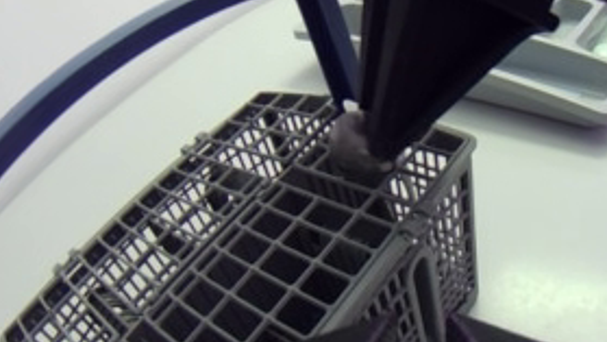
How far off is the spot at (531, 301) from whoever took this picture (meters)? 0.269
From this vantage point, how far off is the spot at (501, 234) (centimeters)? 31.6
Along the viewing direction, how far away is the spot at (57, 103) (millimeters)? 136
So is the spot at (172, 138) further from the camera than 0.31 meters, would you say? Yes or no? yes
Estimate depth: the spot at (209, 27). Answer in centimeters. 82.0
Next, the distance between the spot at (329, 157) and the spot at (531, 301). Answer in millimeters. 157
